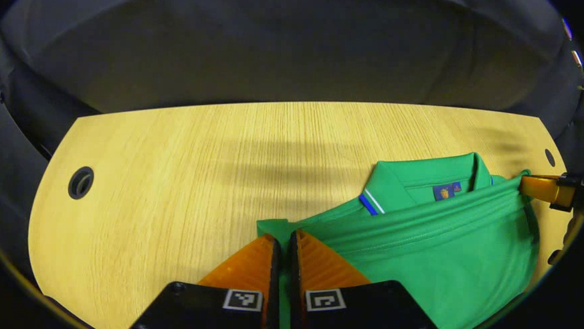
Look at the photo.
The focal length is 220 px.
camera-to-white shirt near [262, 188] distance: no white shirt visible
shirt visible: yes
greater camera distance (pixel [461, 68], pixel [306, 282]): pixel [461, 68]
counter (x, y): [164, 182]
